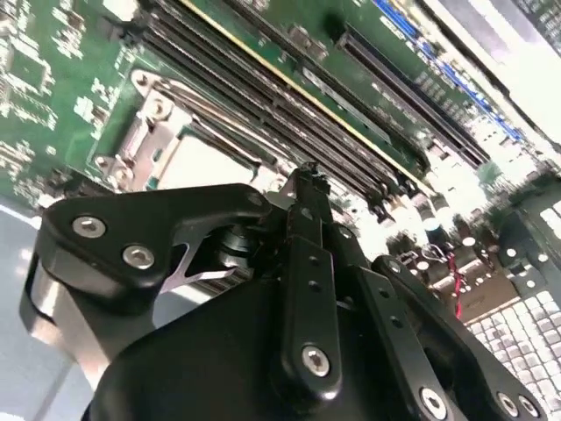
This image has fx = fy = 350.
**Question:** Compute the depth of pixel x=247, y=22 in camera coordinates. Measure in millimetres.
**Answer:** That's 130 mm.

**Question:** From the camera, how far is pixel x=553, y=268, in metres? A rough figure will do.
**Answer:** 0.17 m, roughly.

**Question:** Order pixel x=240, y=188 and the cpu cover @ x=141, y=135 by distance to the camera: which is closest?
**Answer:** Pixel x=240, y=188 is the nearer one.

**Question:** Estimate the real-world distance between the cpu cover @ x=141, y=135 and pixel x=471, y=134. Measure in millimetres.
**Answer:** 158 mm

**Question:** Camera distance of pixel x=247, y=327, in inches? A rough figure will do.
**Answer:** 3 in from the camera.

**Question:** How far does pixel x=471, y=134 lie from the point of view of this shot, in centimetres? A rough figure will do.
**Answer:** Close to 16 cm.

